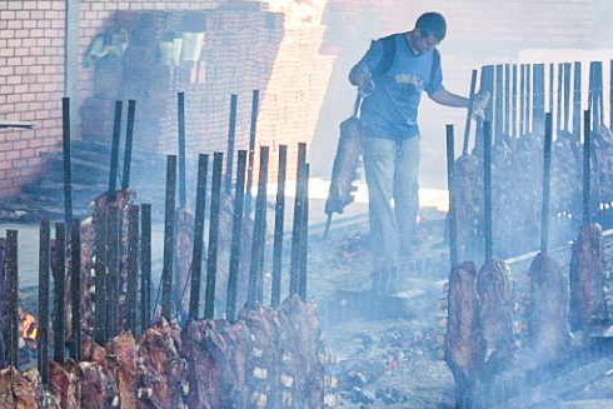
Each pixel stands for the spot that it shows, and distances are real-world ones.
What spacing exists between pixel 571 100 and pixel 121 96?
16.9 feet

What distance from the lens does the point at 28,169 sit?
16336 millimetres

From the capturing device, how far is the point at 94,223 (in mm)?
7455

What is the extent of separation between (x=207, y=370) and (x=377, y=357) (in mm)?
3694

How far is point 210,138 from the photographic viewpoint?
1812cm

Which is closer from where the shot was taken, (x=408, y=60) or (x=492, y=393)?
(x=492, y=393)

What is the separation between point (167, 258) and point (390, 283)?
17.5ft

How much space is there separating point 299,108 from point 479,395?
11.9 meters

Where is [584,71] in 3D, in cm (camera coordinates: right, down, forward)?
(398, -190, 2127)

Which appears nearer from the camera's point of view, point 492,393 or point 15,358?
point 15,358

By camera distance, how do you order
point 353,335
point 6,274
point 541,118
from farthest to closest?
point 541,118
point 353,335
point 6,274

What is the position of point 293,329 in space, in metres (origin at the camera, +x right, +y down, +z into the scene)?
(-0.06, 0.60, 7.17)

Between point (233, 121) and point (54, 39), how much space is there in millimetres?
7047

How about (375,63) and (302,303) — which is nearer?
(302,303)

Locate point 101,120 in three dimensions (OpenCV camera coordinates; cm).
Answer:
(-234, -96, 1690)

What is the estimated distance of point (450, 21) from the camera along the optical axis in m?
21.4

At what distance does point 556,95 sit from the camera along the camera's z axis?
652 inches

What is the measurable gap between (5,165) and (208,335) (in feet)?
31.7

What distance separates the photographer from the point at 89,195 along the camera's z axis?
1566 cm

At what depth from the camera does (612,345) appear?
33.9 ft

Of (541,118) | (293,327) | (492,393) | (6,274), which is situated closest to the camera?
(6,274)

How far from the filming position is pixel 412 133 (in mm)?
12356

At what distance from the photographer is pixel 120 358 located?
628 centimetres
